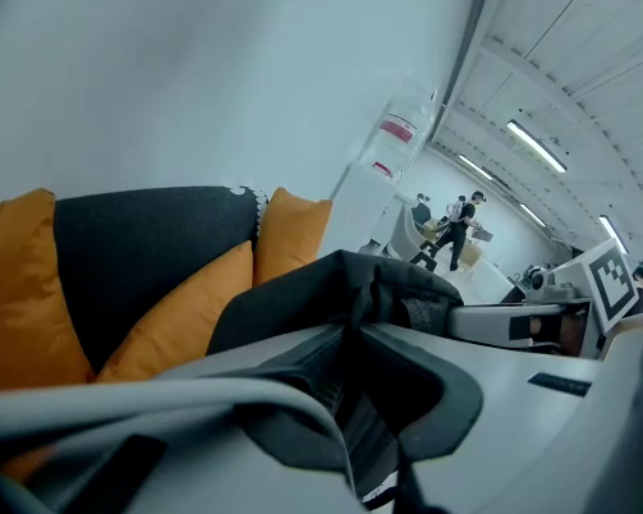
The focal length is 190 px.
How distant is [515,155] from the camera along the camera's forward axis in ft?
7.545

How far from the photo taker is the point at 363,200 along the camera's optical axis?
0.973 meters

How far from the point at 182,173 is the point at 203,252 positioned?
0.156 meters

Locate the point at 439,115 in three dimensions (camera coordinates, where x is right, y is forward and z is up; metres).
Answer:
(2.463, 2.978, 3.006)

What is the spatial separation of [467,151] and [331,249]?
511.0 centimetres

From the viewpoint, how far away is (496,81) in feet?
4.086

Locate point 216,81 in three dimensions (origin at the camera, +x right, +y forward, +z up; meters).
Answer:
(-0.192, 0.234, 0.287)

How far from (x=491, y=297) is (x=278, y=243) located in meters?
4.260

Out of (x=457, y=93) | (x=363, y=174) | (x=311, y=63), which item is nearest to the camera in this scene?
(x=311, y=63)

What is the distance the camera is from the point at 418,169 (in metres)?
4.591

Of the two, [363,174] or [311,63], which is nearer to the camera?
[311,63]

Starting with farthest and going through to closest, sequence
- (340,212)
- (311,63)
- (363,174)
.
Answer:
(340,212) → (363,174) → (311,63)

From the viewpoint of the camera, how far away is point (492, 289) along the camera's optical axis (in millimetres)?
2941

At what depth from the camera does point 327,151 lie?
0.699 meters

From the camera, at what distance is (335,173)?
2.913ft

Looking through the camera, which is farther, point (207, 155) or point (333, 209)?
point (333, 209)

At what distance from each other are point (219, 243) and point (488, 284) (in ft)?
14.832

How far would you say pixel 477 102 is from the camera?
1.963 meters

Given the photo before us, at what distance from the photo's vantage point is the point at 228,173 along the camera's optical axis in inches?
15.98

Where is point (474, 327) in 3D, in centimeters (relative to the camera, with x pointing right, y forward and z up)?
(12.0, 12.4, -6.1)

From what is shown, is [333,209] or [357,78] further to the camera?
[333,209]

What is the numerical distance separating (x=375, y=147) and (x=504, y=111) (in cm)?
308.8

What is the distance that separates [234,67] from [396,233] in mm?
1057
